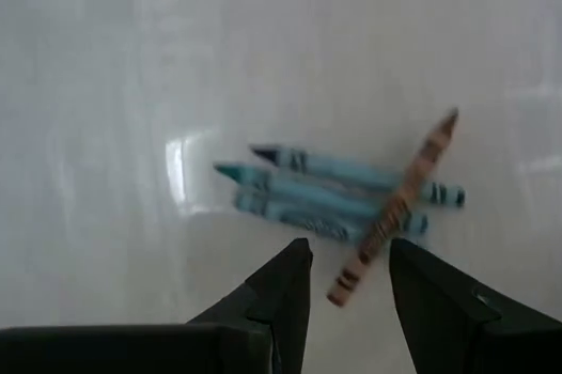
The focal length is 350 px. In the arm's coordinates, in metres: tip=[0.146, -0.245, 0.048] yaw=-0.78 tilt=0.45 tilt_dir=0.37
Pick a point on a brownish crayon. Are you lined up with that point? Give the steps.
Brownish crayon: pixel (394, 208)
Spot straight below the gripper: (339, 251)
Error right in the picture: about 0.017 m
Error up in the picture: about 0.015 m
Picture right, in the arm's axes = (cos(yaw), sin(yaw)) = (cos(-0.78), sin(-0.78)) = (0.711, -0.703)
Picture up, in the arm's axes = (-sin(yaw), cos(yaw)) = (0.703, 0.711)
Move = error right * picture right + error up * picture up = 0.017 * (0.711, -0.703) + 0.015 * (0.703, 0.711) = (0.023, -0.001) m
New position = tip + move = (0.146, -0.245) + (0.023, -0.001) = (0.169, -0.246) m
Length of the move = sqrt(0.023^2 + (-0.001)^2) = 0.023 m
Lined up (within 0.02 m)? 0.023 >= 0.02, so no
